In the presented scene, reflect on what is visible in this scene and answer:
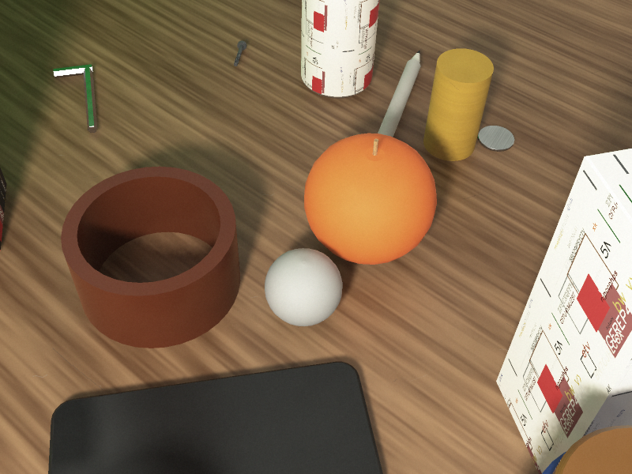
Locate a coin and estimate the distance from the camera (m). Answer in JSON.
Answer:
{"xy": [495, 138], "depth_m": 0.534}

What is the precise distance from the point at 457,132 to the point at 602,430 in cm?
27.4

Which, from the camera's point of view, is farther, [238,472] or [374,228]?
[374,228]

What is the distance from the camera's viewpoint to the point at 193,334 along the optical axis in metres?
0.420

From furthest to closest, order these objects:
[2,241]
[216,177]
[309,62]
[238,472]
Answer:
[309,62], [216,177], [2,241], [238,472]

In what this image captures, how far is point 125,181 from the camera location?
43.4 cm

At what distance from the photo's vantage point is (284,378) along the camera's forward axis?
0.399 m

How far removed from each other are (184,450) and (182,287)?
0.079m

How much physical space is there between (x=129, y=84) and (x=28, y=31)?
11.2 cm

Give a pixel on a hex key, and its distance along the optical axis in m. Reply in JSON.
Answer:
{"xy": [88, 90], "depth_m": 0.552}

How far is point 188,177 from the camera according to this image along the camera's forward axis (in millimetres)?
438

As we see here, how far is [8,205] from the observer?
1.593ft

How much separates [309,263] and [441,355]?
0.089 m

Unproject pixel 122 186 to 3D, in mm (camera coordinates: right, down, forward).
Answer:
(-110, -28, 436)

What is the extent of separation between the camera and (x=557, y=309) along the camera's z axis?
0.327 metres

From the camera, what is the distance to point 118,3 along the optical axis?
0.636 meters

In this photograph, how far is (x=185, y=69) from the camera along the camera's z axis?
1.905 feet

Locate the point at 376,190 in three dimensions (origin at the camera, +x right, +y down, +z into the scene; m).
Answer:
(0.032, -0.025, 0.410)

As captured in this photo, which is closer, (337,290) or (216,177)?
(337,290)
